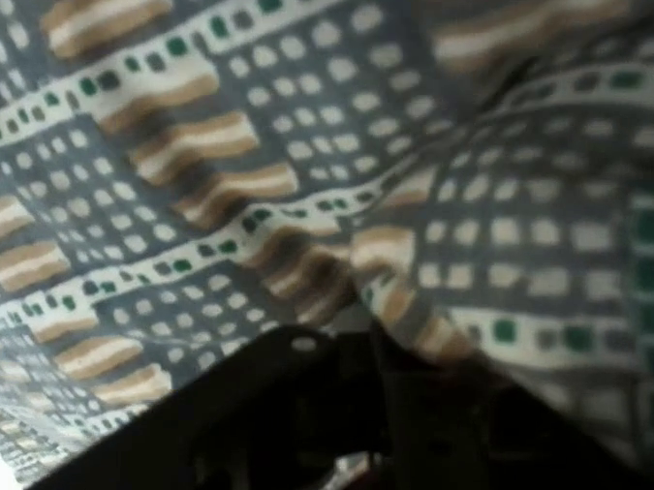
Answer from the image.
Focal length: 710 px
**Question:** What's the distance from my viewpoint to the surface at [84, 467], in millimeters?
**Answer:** About 91 mm.

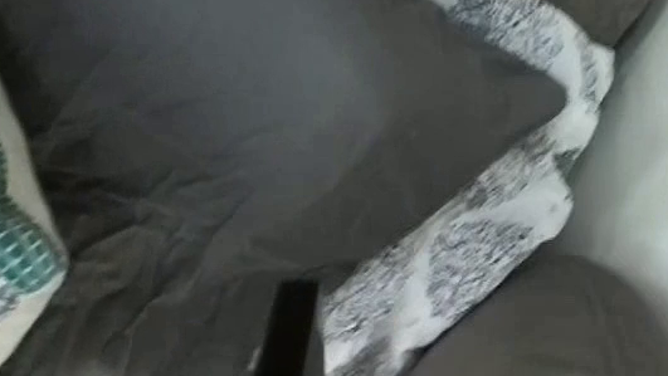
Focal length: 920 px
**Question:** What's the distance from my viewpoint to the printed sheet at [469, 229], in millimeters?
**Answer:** About 635 mm.

